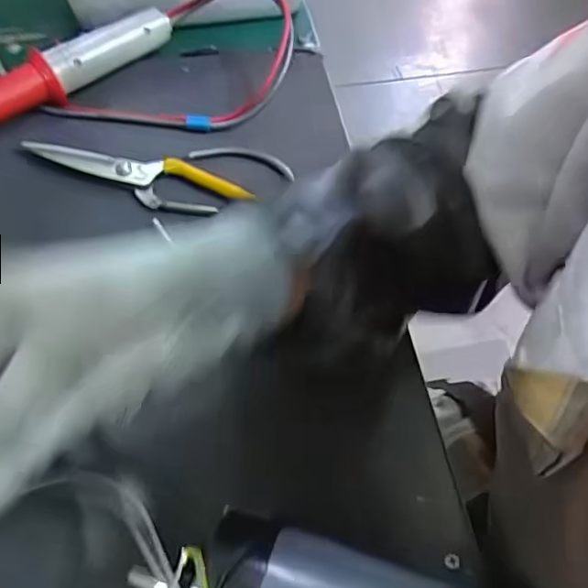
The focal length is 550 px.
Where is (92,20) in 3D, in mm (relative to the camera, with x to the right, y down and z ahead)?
(-178, -242, 484)

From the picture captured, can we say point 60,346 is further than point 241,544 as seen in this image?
No

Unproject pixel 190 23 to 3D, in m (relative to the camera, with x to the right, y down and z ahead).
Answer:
(-0.095, -0.249, 0.504)

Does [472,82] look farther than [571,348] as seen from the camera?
Yes

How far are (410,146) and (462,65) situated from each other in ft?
5.104

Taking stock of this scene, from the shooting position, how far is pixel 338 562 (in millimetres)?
223

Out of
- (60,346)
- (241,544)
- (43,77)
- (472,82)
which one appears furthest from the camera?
(472,82)

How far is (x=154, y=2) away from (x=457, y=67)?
1366 millimetres

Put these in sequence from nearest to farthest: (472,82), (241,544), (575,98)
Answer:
1. (575,98)
2. (241,544)
3. (472,82)

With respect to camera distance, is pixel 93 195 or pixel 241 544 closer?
pixel 241 544

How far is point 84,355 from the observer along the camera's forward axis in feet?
0.547

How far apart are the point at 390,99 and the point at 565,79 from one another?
1.439 m

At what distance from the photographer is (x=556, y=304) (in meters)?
0.192

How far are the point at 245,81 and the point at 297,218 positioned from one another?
30.7 centimetres

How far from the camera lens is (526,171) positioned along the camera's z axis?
0.782 ft

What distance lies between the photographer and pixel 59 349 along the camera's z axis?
0.543 ft

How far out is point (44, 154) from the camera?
1.328 feet

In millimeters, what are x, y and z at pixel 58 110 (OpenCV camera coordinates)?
(-188, -147, 437)

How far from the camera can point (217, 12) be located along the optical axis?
1.632 feet

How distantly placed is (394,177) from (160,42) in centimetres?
29.8

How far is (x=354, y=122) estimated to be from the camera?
1567 millimetres

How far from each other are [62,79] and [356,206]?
1.014ft

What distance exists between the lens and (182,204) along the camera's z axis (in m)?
0.389
